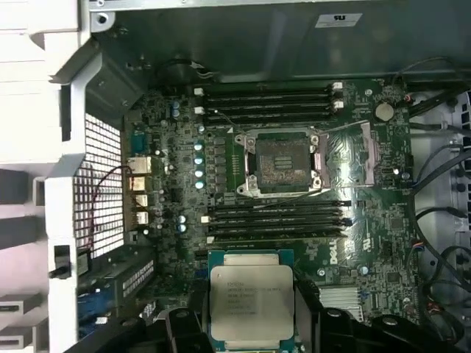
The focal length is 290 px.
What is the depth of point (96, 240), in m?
0.222
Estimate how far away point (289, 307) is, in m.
0.145
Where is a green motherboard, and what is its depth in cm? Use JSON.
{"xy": [298, 167], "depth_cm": 31.8}
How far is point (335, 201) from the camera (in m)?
0.316
